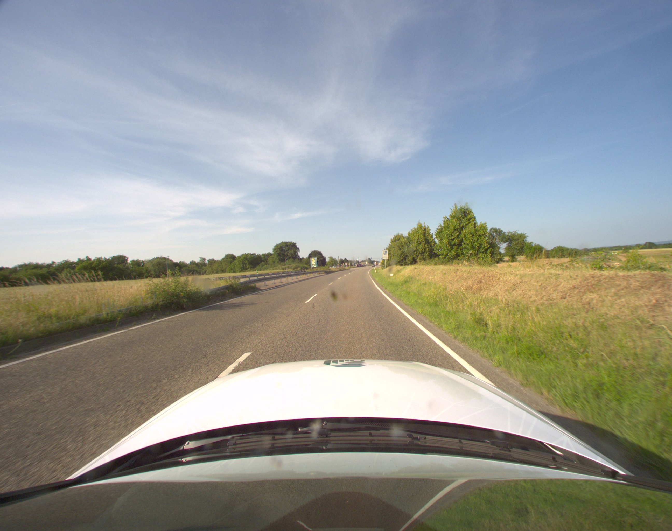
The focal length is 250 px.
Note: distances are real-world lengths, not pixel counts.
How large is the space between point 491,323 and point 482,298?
1.58m

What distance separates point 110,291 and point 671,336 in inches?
488

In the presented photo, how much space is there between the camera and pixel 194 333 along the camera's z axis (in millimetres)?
5815

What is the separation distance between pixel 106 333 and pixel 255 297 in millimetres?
6634

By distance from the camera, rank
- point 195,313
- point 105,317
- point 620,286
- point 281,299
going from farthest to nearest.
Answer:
point 281,299 > point 195,313 > point 105,317 > point 620,286

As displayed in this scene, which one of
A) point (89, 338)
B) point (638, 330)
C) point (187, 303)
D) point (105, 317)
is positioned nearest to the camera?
point (638, 330)

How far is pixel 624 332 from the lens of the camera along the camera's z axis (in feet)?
11.1

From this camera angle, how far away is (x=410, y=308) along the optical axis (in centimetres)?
862

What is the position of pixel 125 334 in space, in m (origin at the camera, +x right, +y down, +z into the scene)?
(-4.94, 1.59, 5.78)

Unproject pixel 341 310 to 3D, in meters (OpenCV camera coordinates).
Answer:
(0.02, 1.53, 8.48)

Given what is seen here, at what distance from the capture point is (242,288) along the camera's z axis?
13.8m

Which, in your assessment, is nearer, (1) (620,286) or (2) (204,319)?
(1) (620,286)

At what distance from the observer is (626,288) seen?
4.09m

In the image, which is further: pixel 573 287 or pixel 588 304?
pixel 573 287

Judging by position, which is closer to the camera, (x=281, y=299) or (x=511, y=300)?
(x=511, y=300)

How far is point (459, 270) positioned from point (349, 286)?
860 centimetres

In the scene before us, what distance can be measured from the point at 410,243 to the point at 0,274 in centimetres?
10674

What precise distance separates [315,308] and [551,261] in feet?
28.7

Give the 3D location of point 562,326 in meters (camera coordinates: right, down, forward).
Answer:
(3.66, 1.02, 4.15)

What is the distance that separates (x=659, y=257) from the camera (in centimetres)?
578

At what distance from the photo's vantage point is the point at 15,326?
16.5 ft

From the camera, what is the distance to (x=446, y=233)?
60.9ft

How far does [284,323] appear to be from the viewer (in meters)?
6.59
